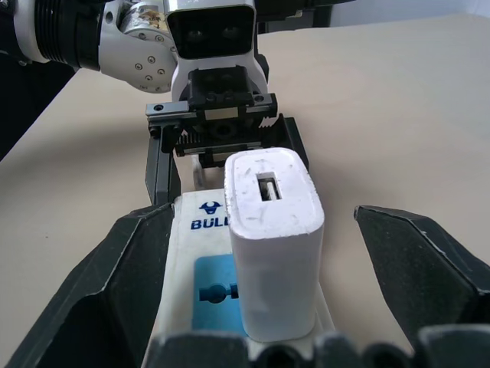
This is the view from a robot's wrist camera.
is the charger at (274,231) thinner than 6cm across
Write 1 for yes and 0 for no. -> 1
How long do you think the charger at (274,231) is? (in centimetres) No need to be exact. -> approx. 6cm
